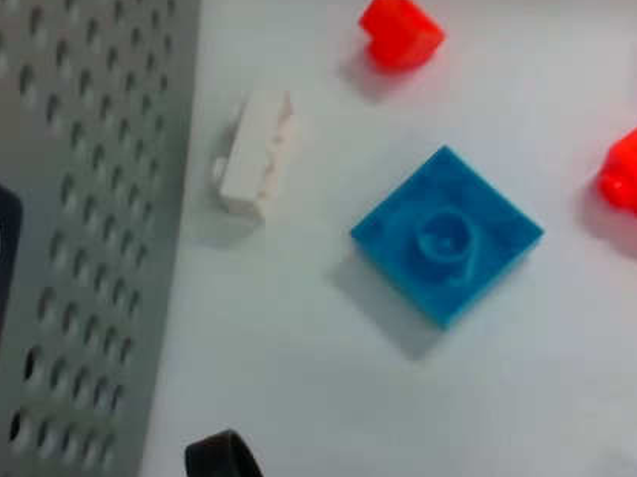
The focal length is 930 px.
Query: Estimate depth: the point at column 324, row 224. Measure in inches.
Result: Roughly 9.4 inches.
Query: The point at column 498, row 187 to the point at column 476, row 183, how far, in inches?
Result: ~0.5 inches
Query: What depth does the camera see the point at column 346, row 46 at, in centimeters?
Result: The depth is 25.5 centimeters.
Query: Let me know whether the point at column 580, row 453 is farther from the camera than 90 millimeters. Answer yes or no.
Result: yes
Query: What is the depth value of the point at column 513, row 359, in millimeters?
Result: That's 223 millimeters.
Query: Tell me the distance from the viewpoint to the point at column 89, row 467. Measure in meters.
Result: Approximately 0.181 meters.
